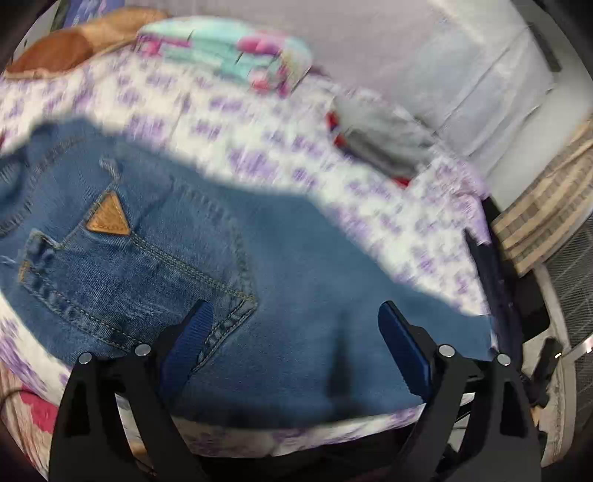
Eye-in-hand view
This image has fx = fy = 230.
distance from the bed located at <229, 122> to the point at <411, 337> in centimetres? Just the number. Answer: 31.0
Of the bed located at <229, 122> and the point at <381, 159>, which has the smaller depth? Answer: bed located at <229, 122>
what depth is the point at <457, 110> at
Answer in centimetres. Just the number. Answer: 63.5
Find which of the point at <337, 64> and the point at <393, 197> lies farther from the camera. Answer: point at <337, 64>
What's the depth to the point at <432, 267> in centimetres? Just the number. Answer: 33.5
